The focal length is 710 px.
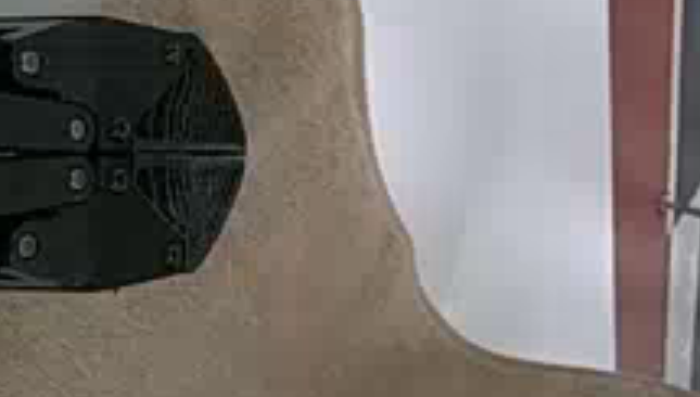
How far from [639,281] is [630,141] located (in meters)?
0.909

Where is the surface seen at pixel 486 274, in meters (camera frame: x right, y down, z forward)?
(0.087, 0.048, 0.440)

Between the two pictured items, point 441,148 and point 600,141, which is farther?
point 600,141

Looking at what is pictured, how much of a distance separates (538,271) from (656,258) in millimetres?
3524

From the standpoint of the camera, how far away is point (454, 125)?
1.212 feet

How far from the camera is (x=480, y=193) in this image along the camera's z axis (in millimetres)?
406

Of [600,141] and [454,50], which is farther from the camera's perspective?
[600,141]

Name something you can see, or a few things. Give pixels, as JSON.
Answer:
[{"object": "towel", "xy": [307, 301]}]

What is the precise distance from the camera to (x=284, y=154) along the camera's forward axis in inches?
11.13

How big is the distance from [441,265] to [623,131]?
2815 millimetres

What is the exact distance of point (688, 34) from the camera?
3.200 m

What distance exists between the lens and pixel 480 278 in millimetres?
435

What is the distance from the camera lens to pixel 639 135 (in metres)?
3.075

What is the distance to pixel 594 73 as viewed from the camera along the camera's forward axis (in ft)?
1.549

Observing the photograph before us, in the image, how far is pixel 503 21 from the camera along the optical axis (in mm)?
372

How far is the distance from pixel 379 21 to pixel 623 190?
307.0 cm

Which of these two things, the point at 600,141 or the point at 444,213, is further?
the point at 600,141

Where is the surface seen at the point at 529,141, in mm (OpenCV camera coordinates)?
(113, -36, 432)
